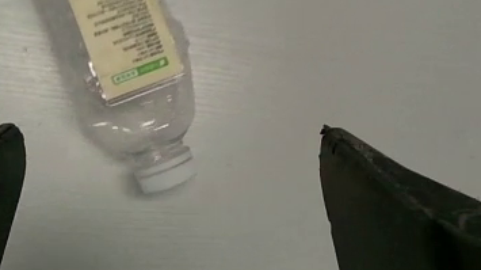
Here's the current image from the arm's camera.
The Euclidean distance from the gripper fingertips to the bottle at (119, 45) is 17.4 cm.
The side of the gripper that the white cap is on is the left.
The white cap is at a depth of 34.3 cm.
